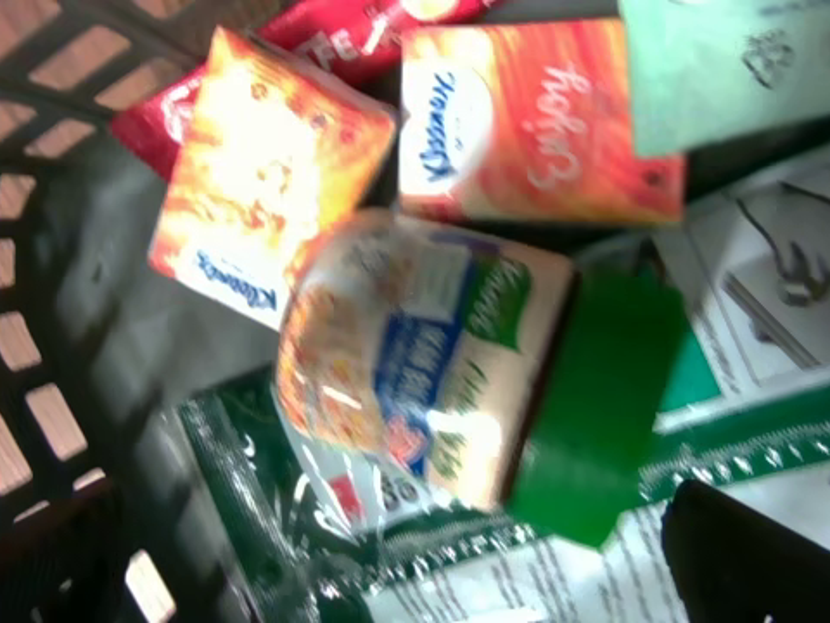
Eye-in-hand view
In the gripper's own coordinates, how far up or down is the orange packet at pixel (291, 135) from its approach axis? Report lengths in cm.
Answer: up 5 cm
L/R offset to the orange packet at pixel (291, 135) from the tips? Report lengths in cm.
Answer: left 3 cm
How far is the orange packet at pixel (291, 135) from me, looking through this camera? Report lengths in cm.
Answer: 15 cm
